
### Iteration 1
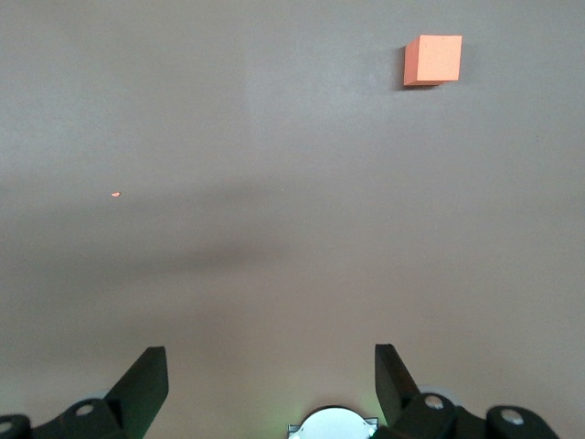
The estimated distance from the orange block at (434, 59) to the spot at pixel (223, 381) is 26.4 inches.
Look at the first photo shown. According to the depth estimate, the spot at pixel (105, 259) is 24.8 inches from the camera.
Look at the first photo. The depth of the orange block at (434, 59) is 19.6 inches.

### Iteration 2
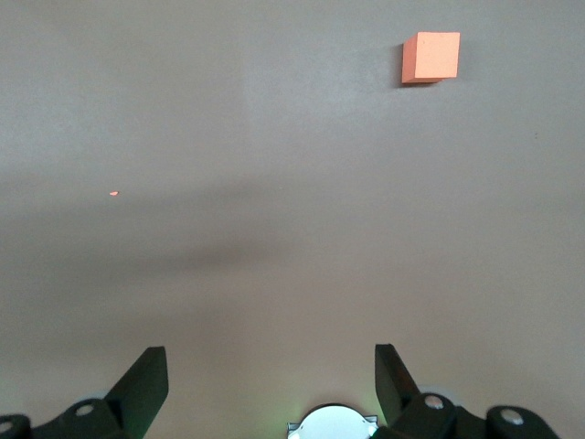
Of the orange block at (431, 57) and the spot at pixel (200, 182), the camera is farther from the spot at pixel (200, 182).
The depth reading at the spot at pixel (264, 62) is 21.6 inches.
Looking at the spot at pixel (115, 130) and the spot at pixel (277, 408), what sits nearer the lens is the spot at pixel (115, 130).

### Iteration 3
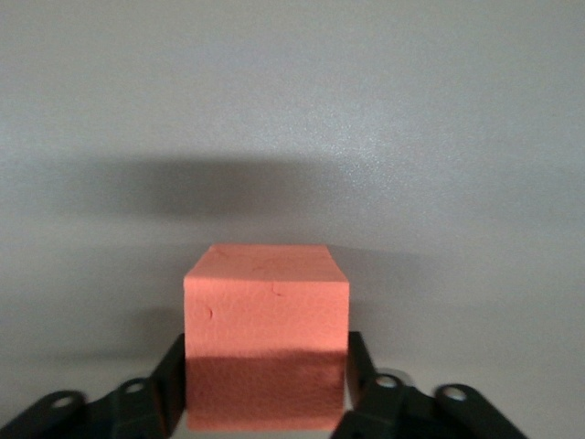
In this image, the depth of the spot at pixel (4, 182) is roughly 6.9 inches.
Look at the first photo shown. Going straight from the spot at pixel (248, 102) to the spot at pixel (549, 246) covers 23.1 inches.
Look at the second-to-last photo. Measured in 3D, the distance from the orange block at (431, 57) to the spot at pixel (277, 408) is 27.1 inches.
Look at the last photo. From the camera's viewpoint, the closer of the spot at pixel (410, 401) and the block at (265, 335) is the spot at pixel (410, 401).
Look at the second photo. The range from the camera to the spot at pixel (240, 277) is 25.2 inches.
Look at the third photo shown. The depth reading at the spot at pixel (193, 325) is 4.9 inches.
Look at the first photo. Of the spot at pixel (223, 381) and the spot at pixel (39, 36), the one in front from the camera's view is the spot at pixel (39, 36).
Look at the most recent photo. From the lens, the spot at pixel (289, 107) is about 7.0 inches away.
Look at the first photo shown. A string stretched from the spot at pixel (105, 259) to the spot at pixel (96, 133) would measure 8.7 inches.
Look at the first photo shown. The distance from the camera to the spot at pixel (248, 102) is 22.2 inches.
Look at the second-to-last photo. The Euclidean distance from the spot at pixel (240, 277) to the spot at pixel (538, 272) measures 21.4 inches.
